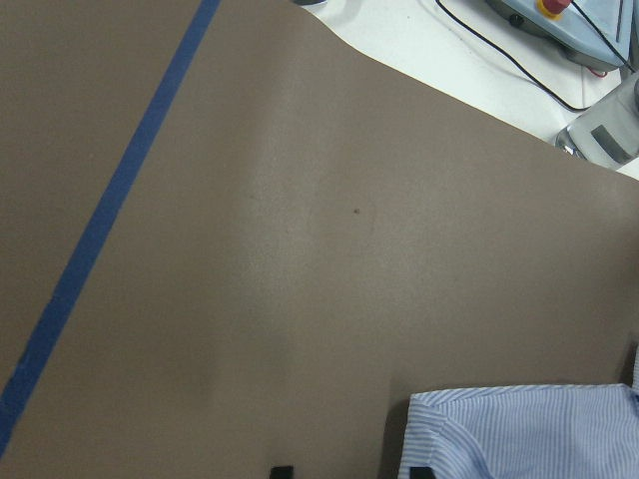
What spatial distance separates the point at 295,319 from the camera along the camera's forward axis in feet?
0.756

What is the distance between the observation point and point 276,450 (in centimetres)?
20.6

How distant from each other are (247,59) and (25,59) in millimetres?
116

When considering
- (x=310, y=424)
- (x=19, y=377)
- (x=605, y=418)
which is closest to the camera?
(x=19, y=377)

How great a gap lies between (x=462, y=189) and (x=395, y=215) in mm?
57

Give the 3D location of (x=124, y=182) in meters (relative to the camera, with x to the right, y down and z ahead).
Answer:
(-0.095, -0.029, 0.226)

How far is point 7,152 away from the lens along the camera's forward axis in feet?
0.696

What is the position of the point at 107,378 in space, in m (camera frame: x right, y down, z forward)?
(-0.089, 0.057, 0.193)

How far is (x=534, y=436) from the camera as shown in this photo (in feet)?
0.832

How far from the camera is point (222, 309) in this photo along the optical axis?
22.0cm

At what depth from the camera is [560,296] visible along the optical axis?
296mm

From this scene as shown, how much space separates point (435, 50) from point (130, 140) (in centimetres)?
38.3

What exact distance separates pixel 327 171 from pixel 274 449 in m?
0.150

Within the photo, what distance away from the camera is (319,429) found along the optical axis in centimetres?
21.5

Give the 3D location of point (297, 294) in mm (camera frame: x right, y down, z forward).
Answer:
(-12, 27, 235)

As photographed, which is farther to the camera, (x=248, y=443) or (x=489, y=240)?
(x=489, y=240)

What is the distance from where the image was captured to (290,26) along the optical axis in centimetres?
29.9

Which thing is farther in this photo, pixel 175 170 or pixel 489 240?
pixel 489 240

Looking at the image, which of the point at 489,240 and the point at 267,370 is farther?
the point at 489,240

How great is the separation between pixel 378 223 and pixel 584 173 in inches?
7.40

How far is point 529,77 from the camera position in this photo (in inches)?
21.40

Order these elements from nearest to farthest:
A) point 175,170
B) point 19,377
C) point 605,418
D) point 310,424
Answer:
point 19,377 < point 310,424 < point 175,170 < point 605,418

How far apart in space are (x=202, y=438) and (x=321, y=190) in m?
0.141
